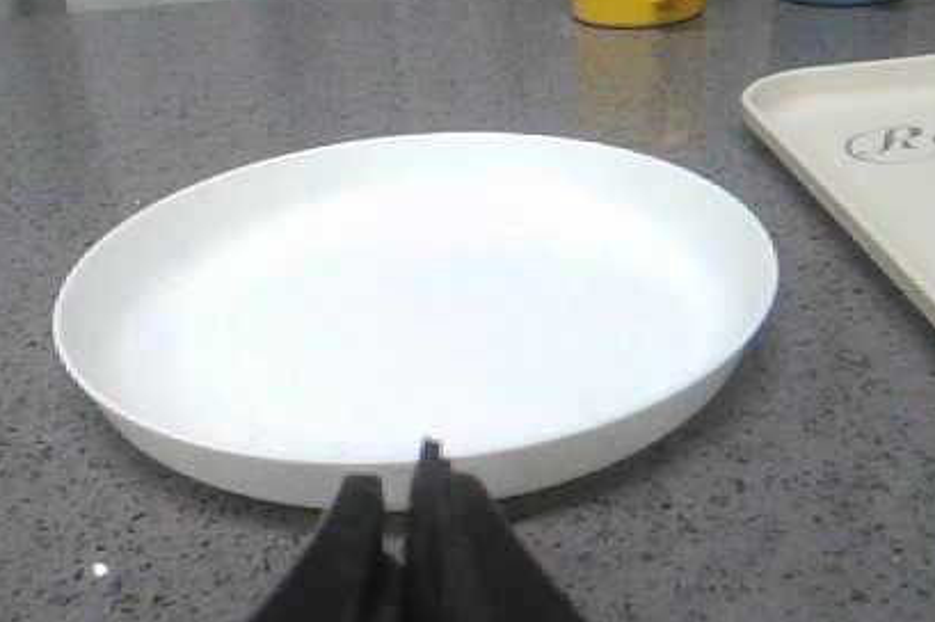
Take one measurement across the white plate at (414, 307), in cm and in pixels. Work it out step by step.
True span ~ 17.0 cm
Edge pixels: (59, 356), (778, 283)
Span in pixels = sqrt((778 - 59)**2 + (356 - 283)**2) = 723 px
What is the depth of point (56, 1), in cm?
71.5
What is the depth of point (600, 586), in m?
0.21
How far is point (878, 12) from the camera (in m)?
0.55
